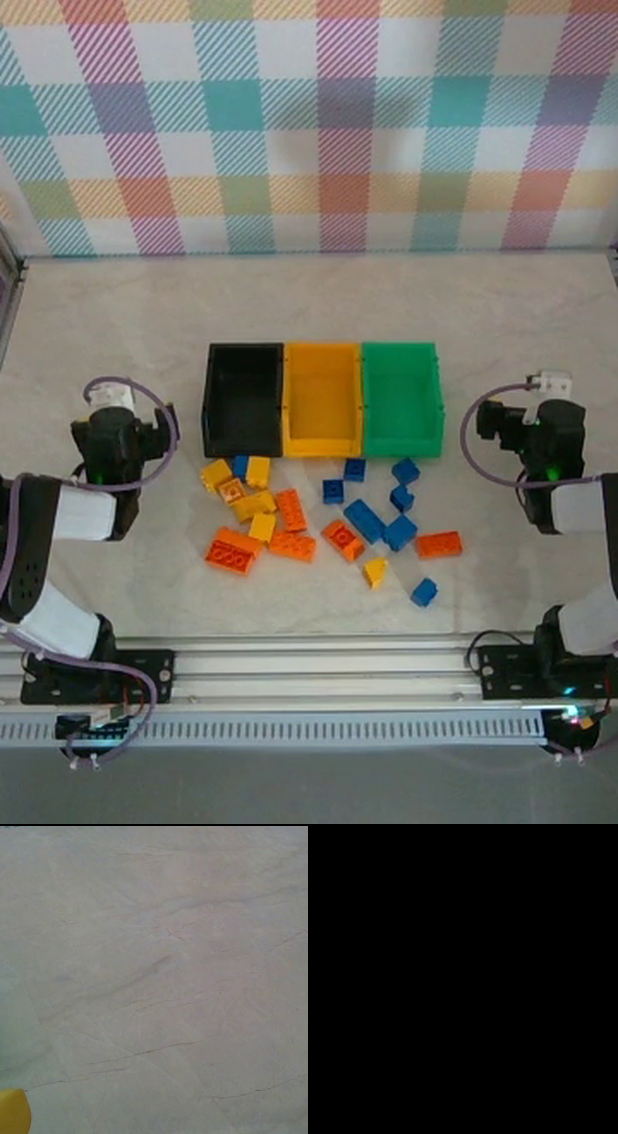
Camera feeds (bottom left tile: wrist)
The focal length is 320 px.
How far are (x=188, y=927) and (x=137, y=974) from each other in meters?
0.057

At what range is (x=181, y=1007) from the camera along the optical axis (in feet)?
0.630

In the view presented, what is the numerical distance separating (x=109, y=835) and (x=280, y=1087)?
31.5cm

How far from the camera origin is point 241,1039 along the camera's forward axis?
17.3cm

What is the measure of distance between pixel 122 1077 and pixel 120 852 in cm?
24.1

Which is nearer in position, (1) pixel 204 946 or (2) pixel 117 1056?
(2) pixel 117 1056

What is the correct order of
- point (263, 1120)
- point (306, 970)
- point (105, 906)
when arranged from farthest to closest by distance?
1. point (105, 906)
2. point (306, 970)
3. point (263, 1120)

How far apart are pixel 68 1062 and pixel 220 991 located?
0.099 m

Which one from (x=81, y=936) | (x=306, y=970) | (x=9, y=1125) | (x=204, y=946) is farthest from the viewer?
(x=81, y=936)

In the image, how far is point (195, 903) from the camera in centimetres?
25.7

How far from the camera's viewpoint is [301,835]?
31.2 cm

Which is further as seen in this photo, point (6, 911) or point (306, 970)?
point (6, 911)

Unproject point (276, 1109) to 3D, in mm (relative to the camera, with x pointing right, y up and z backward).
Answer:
(59, -63, -146)

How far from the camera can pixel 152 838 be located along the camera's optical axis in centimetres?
33.8

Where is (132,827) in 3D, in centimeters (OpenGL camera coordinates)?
(-2.4, 17.3, -36.1)

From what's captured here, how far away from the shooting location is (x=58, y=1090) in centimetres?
16.8

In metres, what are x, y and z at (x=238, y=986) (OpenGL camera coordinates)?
(0.054, -0.004, -0.197)

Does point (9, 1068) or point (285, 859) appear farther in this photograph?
point (285, 859)

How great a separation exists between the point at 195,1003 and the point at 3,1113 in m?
0.128

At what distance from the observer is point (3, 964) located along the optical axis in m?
0.236

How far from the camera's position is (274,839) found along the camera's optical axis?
0.311 metres

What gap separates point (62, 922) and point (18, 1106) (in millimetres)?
192

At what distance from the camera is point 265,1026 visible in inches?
6.93
